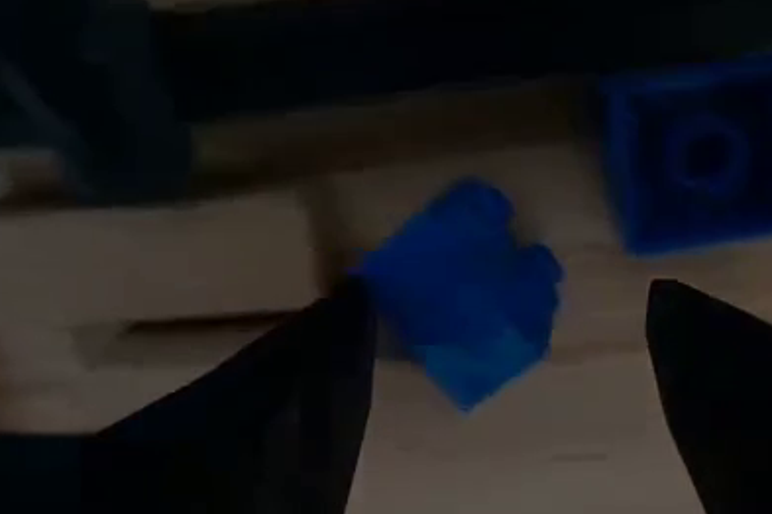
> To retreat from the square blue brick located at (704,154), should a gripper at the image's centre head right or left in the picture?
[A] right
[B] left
B
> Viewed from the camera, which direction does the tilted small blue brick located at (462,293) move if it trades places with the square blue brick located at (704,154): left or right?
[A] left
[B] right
B
